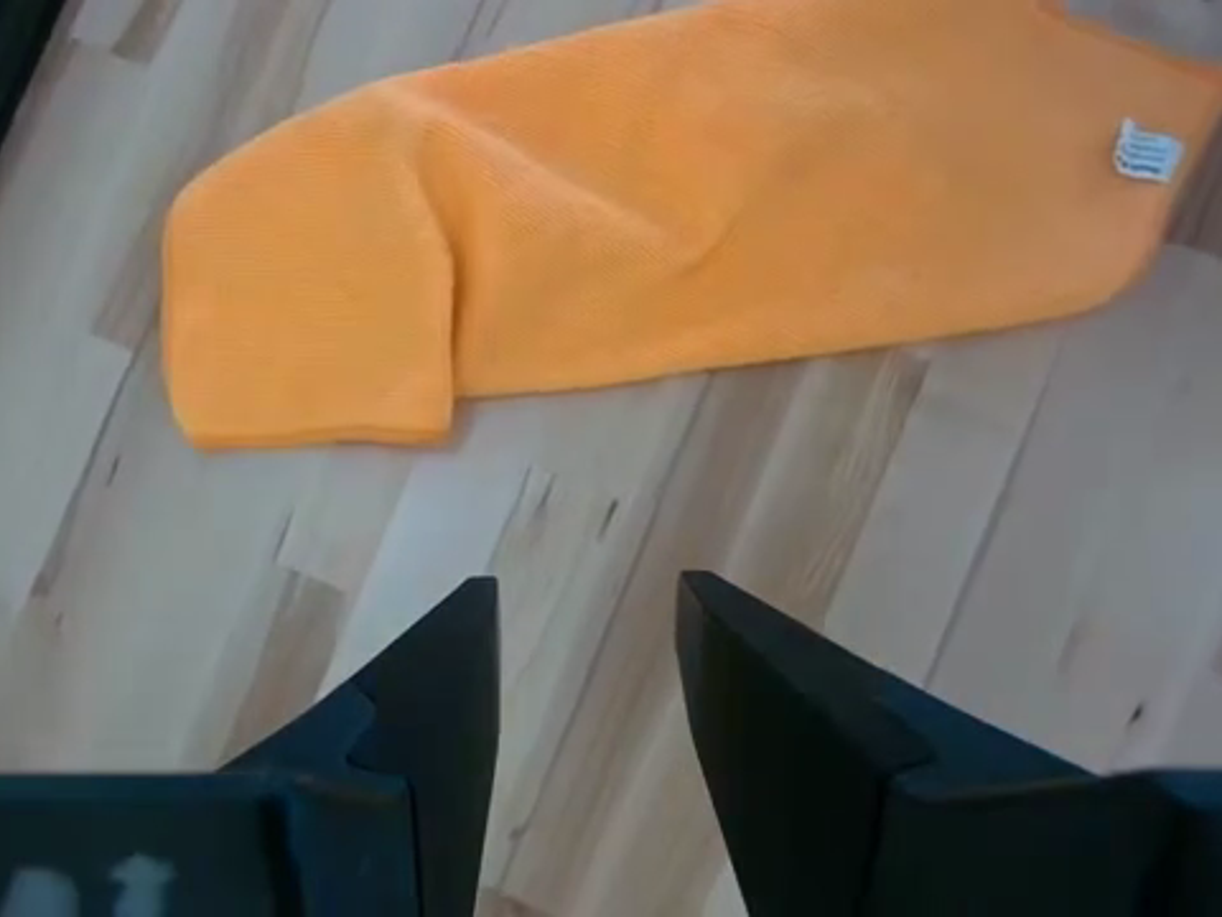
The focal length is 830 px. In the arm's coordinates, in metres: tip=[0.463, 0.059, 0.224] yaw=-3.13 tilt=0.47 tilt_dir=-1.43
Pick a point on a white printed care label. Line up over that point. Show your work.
White printed care label: at (1146, 151)
Going straight down, the gripper lands at: (570, 581)
Error right in the picture: about 0.229 m
Error up in the picture: about 0.167 m
Picture right, in the arm's axes = (cos(yaw), sin(yaw)) = (cos(-3.13), sin(-3.13)) = (-1.000, -0.012)
Picture up, in the arm's axes = (-sin(yaw), cos(yaw)) = (0.012, -1.000)
Move = error right * picture right + error up * picture up = 0.229 * (-1.000, -0.012) + 0.167 * (0.012, -1.000) = (-0.227, -0.170) m
New position = tip + move = (0.463, 0.059) + (-0.227, -0.170) = (0.236, -0.111) m
Distance to move = sqrt((-0.227)^2 + (-0.170)^2) = 0.284 m
Lined up already (within 0.02 m)? 0.284 >= 0.02, so no
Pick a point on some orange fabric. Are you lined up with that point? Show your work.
Orange fabric: at (729, 182)
Going straight down, the gripper lands at: (570, 581)
Error right in the picture: about 0.066 m
Error up in the picture: about 0.160 m
Picture right, in the arm's axes = (cos(yaw), sin(yaw)) = (cos(-3.13), sin(-3.13)) = (-1.000, -0.012)
Picture up, in the arm's axes = (-sin(yaw), cos(yaw)) = (0.012, -1.000)
Move = error right * picture right + error up * picture up = 0.066 * (-1.000, -0.012) + 0.160 * (0.012, -1.000) = (-0.064, -0.161) m
New position = tip + move = (0.463, 0.059) + (-0.064, -0.161) = (0.399, -0.102) m
Distance to move = sqrt((-0.064)^2 + (-0.161)^2) = 0.173 m
Lined up (within 0.02 m)? 0.173 >= 0.02, so no
